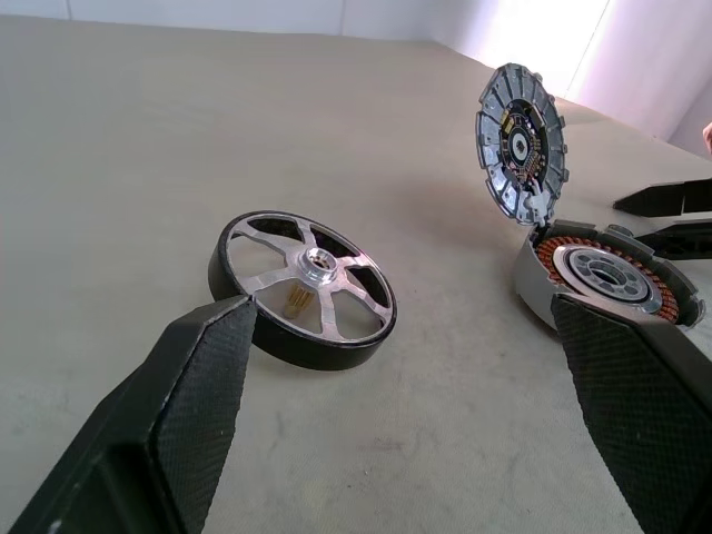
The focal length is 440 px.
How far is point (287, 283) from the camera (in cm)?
18.0
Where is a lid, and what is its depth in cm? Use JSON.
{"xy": [520, 136], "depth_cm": 24.7}
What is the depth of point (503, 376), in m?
0.200
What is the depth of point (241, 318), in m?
0.094
